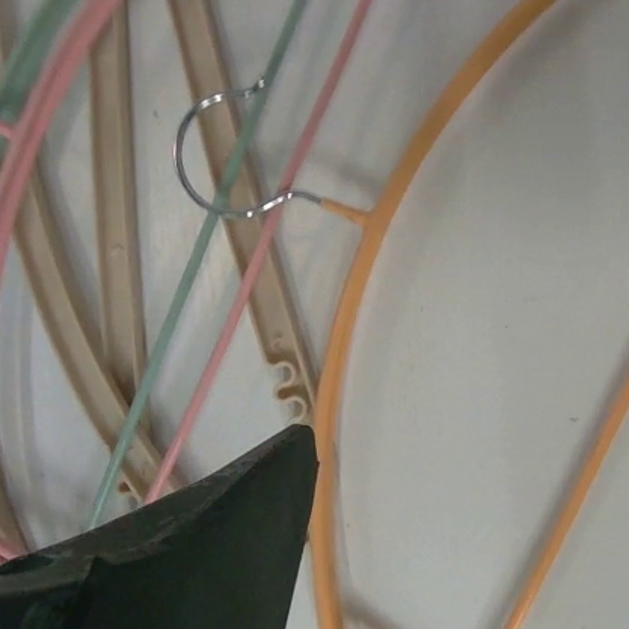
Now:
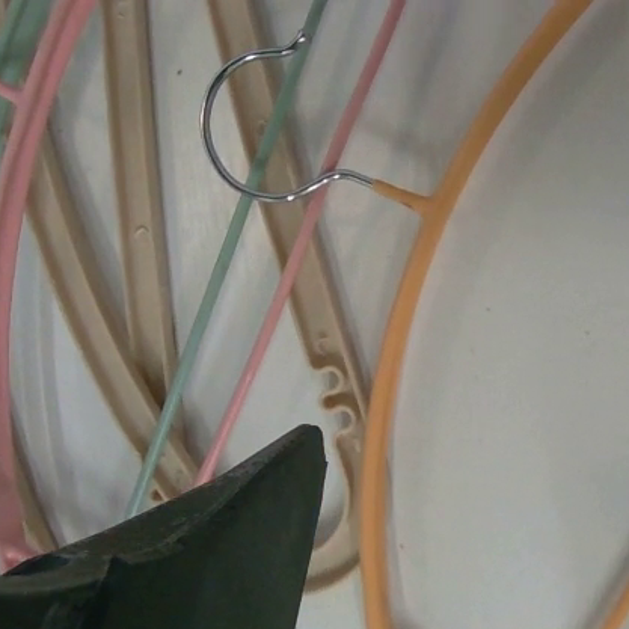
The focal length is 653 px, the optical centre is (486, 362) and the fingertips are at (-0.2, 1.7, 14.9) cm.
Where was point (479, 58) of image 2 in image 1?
[412, 97]
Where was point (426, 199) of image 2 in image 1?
[367, 214]
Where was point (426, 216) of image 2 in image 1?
[367, 228]
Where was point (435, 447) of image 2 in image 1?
[377, 432]
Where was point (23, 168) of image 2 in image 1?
[13, 195]
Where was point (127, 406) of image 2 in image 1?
[100, 407]
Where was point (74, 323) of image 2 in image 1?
[54, 334]
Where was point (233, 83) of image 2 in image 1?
[202, 122]
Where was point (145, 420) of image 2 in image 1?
[116, 419]
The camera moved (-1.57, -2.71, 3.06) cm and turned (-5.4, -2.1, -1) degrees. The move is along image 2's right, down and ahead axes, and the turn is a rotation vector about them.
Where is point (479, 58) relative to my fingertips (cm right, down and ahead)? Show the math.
Match in image 1: (412, 97)
Lens distortion: small
Corrected for the turn = (412, 97) rotated by (5.4, 2.1, 1) degrees = (439, 22)
Disparity in x = 439 − 479 = -40 px
Pixels from centre = 439 − 486 = -47 px
Depth = (focal length × move right − pixels from centre × move ahead) / disparity = (653 × (-1.57) − (-47) × 3.06) / (-40) = (-1025.21 − (-143.82)) / (-40) = -881.39 / (-40) = 22.0 cm
Right of the camera = (x − centre x) × depth / focal length = (479 − 486) × 22.0 / 653 = -0.2 cm
Down from the camera = (y − centre y) × depth / focal length = (58 − 362) × 22.0 / 653 = -10.2 cm
Offset = (right, down, depth) − fingertips = (-0.2, -10.2, 22.0) − (-0.2, 1.7, 14.9) = (0.0, -11.9, 7.1) cm
Would the fingertips close on that exact spot? no
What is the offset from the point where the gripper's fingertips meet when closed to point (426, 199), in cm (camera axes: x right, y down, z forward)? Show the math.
Match in image 1: (367, 214)
Lens distortion: small
Corrected for the turn = (367, 214) rotated by (5.4, 2.1, 1) degrees = (392, 147)
Disparity in y = 147 − 199 = -52 px
Pixels from centre = 147 − 362 = -215 px
Depth = (focal length × move down − pixels from centre × move ahead) / disparity = (653 × (-2.71) − (-215) × 3.06) / (-52) = (-1769.63 − (-657.9)) / (-52) = -1111.73 / (-52) = 21.4 cm
Right of the camera = (x − centre x) × depth / focal length = (426 − 486) × 21.4 / 653 = -2.0 cm
Down from the camera = (y − centre y) × depth / focal length = (199 − 362) × 21.4 / 653 = -5.3 cm
Offset = (right, down, depth) − fingertips = (-2.0, -5.3, 21.4) − (-0.2, 1.7, 14.9) = (-1.8, -7.0, 6.5) cm
Would the fingertips close on that exact spot? no
